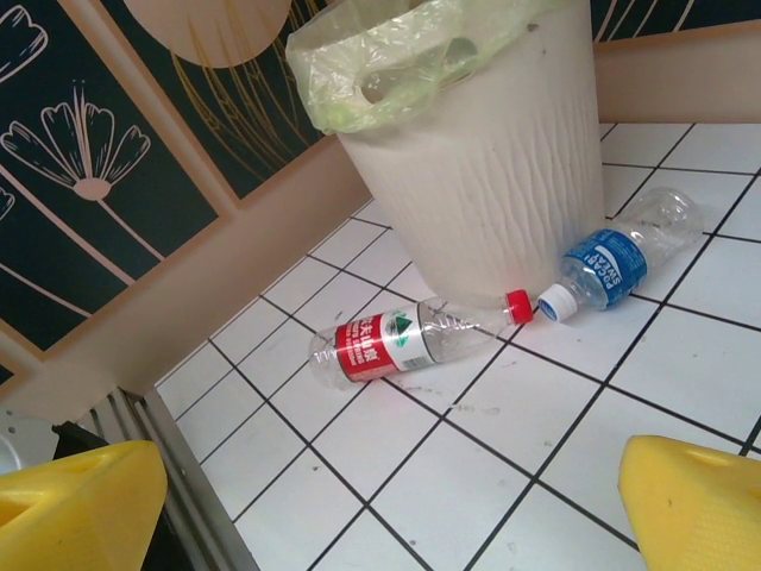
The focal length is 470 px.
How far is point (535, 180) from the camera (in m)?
0.395
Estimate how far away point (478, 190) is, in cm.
39.4
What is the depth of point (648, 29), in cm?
56.0
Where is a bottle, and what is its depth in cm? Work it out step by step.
Position in the image: (661, 223)
Edges: (546, 314), (691, 199)
Size in pixels = √((691 − 546)² + (314 − 199)²) = 185 px
Real size ≈ 16.3 cm
Distance from the camera = focal length × real size / size in pixels = 470 × 16.3 / 185 = 41.4 cm
